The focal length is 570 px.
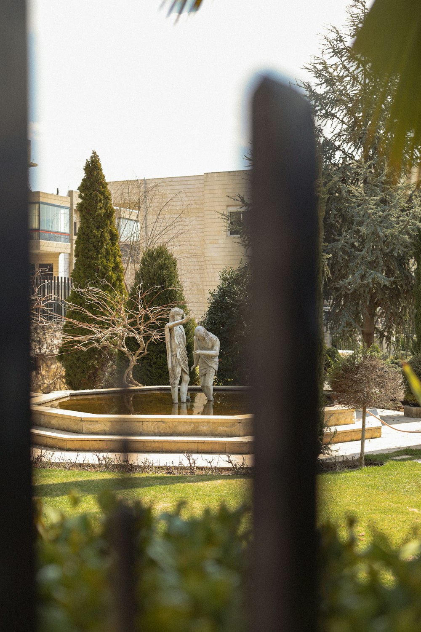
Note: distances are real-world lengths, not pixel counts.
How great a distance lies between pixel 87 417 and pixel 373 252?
1094cm

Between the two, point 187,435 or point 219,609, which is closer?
point 219,609

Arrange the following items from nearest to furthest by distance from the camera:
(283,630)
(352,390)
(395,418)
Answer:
(283,630), (352,390), (395,418)

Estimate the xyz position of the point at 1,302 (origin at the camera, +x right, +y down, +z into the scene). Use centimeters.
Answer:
(-36, -2, 97)

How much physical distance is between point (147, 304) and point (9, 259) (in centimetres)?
1273

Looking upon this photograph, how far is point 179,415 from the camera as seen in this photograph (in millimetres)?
9500

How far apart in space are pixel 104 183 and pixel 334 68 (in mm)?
7264

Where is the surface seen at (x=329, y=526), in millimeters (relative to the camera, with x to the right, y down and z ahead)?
(248, 439, 1183)

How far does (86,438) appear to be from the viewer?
8773mm

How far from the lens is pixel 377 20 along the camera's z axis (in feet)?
6.03

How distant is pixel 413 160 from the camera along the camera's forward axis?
2348 mm

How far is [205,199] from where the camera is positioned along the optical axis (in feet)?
78.5

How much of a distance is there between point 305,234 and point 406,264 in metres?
17.7

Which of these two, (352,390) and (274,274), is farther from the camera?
(352,390)

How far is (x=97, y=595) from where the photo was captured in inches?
39.4

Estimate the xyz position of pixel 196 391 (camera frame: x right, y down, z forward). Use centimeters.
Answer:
(-33, 179, 1338)

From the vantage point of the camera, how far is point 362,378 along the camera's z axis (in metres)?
8.13

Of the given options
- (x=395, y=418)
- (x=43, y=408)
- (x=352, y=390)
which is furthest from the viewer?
(x=395, y=418)

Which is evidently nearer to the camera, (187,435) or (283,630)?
(283,630)

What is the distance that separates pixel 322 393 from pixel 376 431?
4.01 m

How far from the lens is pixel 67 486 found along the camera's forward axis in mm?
6734

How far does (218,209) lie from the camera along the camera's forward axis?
22766 mm

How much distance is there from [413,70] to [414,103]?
0.34 feet
